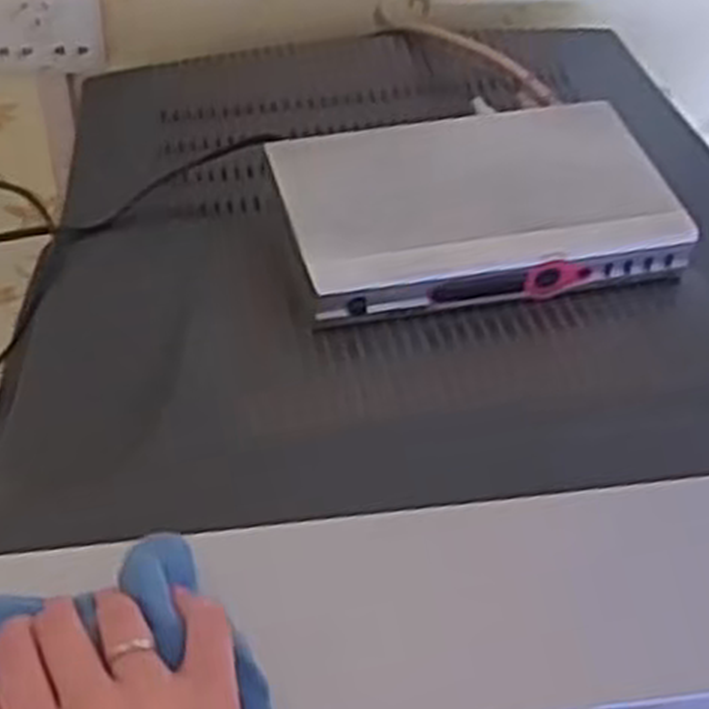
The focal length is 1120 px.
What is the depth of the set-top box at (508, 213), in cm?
58.0
